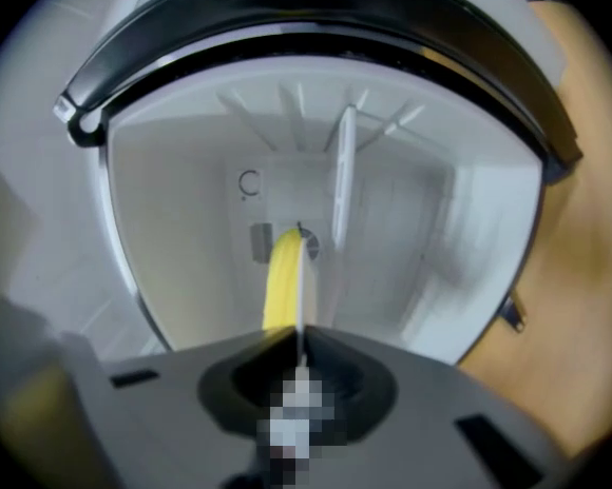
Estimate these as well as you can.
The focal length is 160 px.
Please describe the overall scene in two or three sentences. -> A gripper is reaching over an open white container that has a dark handle and an upright divider inside. A yellow, elongated object is at the gripper's jaws. A wood-toned surface shows on the right, and a grey area is on the left.
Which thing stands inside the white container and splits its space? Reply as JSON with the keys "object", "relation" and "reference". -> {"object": "white divider", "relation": "in", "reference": "white container"}
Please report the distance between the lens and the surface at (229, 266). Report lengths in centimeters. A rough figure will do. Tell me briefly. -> Somewhere near 29cm.
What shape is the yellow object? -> It is long and slightly curved, narrowing at its far end.
